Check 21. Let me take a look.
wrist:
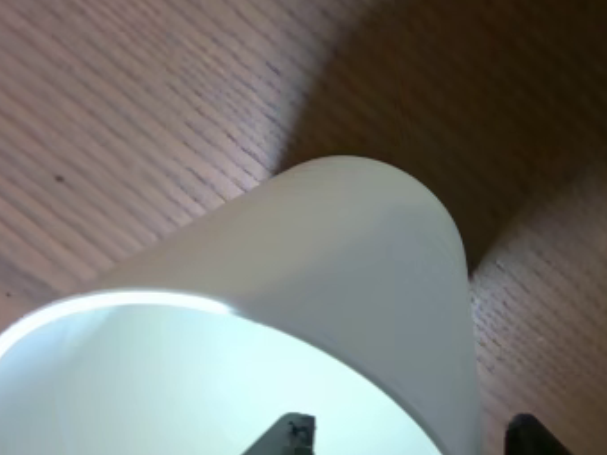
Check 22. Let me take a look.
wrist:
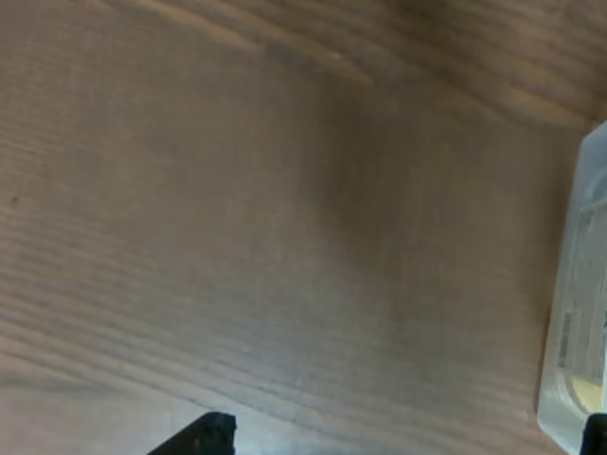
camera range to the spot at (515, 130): 301 millimetres
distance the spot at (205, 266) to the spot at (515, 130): 176 millimetres
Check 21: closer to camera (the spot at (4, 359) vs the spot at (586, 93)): the spot at (4, 359)
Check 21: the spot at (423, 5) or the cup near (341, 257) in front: the cup near (341, 257)
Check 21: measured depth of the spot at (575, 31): 114 millimetres
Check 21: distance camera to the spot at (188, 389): 129 millimetres
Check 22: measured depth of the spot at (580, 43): 304 millimetres
